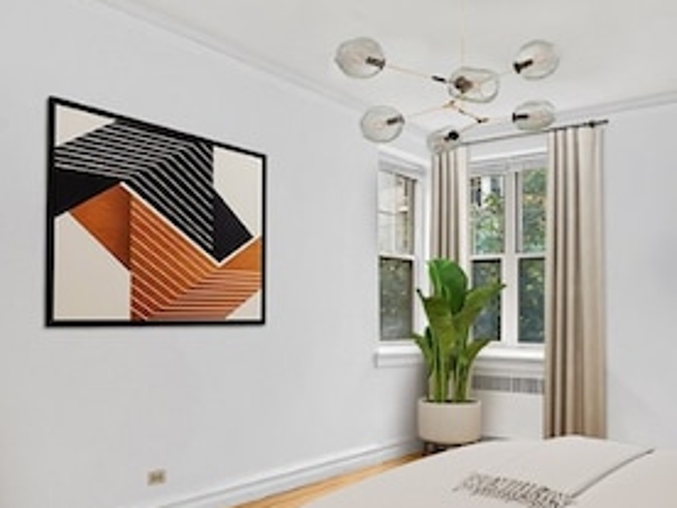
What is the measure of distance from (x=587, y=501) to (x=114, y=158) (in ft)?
8.64

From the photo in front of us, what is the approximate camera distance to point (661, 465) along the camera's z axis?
2.58m

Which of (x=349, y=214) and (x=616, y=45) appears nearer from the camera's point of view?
(x=616, y=45)

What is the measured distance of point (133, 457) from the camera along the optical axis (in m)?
3.59

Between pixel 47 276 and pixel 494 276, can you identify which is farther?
pixel 494 276

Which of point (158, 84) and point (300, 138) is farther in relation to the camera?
point (300, 138)

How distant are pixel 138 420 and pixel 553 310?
3.13 meters

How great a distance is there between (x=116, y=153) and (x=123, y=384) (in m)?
1.13

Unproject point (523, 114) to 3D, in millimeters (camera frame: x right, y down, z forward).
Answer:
(802, -595, 3291)

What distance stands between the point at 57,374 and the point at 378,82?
2.78 metres

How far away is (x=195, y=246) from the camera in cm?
397

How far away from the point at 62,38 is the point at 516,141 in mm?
3648

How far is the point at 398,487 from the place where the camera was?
2409mm

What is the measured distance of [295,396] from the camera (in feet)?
15.3

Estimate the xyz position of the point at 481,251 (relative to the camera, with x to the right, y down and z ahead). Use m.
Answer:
(1.20, 0.00, 6.23)

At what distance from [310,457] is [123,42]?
2.74 m

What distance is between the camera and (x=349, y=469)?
5.06 metres

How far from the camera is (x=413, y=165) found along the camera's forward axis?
6.22m

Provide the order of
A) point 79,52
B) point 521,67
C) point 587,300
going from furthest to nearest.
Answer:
1. point 587,300
2. point 79,52
3. point 521,67

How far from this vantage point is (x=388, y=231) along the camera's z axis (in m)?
6.06

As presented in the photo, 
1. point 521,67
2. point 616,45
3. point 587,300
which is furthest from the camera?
point 587,300

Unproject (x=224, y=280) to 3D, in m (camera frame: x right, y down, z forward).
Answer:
(-0.65, 0.16, 4.15)

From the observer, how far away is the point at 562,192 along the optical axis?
543cm
